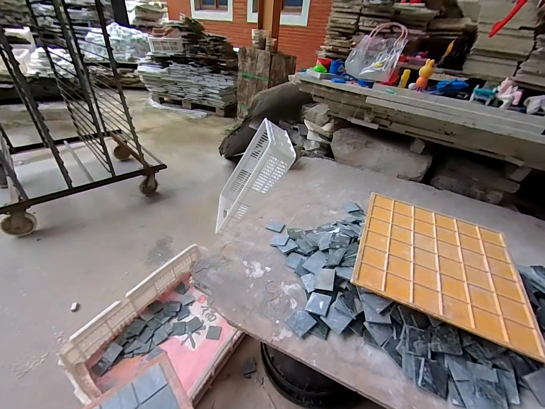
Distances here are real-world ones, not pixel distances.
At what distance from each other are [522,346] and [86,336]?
116.8cm

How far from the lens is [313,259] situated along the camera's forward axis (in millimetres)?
646

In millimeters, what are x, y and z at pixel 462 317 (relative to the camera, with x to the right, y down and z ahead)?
(348, 207, 454)

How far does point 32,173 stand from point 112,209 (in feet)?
2.526

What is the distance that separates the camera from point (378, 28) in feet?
2.920

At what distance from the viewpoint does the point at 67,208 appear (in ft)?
4.891

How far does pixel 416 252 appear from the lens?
54.4cm

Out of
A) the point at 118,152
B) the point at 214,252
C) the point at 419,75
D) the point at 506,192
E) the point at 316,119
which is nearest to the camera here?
the point at 214,252

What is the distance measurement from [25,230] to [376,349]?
1.687 metres

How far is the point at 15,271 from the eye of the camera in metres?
1.152

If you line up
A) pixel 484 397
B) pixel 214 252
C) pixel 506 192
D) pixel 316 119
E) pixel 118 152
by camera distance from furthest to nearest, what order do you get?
pixel 118 152 → pixel 316 119 → pixel 506 192 → pixel 214 252 → pixel 484 397

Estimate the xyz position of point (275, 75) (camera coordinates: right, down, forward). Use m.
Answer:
(0.024, -1.107, 2.133)

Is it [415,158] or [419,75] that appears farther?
[415,158]

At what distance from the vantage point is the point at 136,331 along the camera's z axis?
958mm

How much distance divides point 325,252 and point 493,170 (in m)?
0.939

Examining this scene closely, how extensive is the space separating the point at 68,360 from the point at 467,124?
4.866 feet

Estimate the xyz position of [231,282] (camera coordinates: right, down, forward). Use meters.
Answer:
(-0.101, 0.194, 0.614)

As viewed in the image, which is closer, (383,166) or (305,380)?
(305,380)

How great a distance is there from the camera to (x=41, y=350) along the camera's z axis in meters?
0.913

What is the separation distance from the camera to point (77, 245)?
4.352 feet

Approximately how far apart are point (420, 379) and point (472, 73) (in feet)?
2.977

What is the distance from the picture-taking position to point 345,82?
947 mm

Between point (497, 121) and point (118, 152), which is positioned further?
point (118, 152)
